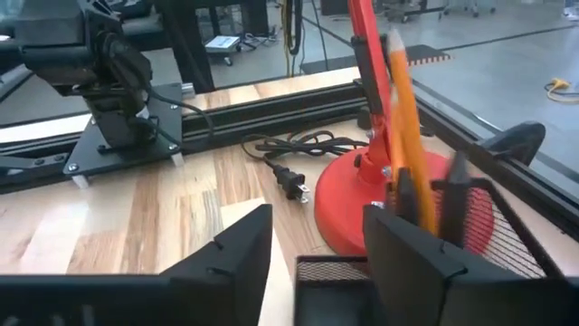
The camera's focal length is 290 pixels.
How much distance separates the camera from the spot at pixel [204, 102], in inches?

Around 18.2 in.

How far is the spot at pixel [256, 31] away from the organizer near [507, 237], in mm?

~3815 mm

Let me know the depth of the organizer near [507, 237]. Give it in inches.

About 9.3 in.

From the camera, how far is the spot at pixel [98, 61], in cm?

It's about 26.8 cm away.

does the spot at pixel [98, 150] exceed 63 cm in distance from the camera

no

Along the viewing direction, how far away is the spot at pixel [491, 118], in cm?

It's 199.0 cm away.

